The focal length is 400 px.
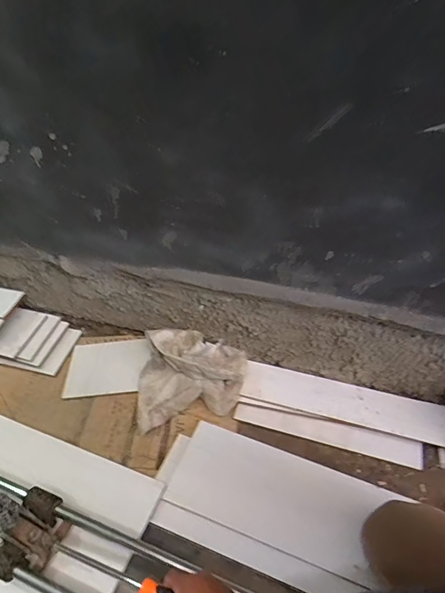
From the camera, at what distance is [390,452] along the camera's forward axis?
0.841 meters

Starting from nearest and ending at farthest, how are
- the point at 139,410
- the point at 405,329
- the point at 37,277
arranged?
1. the point at 405,329
2. the point at 139,410
3. the point at 37,277

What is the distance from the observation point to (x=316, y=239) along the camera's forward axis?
673mm

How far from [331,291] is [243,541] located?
48.3 cm

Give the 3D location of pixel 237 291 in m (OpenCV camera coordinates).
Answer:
(0.030, -0.010, 0.813)

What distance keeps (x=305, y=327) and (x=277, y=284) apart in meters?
0.146

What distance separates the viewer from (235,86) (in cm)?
55.7

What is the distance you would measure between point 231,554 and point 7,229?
31.54 inches

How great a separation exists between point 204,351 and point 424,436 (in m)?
0.514

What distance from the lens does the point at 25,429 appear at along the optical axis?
2.772ft

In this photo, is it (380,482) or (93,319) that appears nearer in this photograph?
(380,482)

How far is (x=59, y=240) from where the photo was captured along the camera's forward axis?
86.9cm

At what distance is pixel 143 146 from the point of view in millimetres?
658

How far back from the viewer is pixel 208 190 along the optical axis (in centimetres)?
67.4

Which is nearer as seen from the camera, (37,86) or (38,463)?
(37,86)

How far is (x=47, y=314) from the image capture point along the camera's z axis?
1106 millimetres

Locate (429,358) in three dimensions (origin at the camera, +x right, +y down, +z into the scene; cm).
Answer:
(43.0, 12.8, 81.7)

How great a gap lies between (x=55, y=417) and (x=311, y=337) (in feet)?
2.022

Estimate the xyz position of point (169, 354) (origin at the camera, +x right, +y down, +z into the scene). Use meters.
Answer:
(-0.120, 0.132, 0.910)

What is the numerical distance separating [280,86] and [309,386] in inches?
24.68

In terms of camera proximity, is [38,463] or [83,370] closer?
[38,463]

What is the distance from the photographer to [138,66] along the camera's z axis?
0.582 m

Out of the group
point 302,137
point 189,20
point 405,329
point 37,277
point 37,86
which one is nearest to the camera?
point 189,20
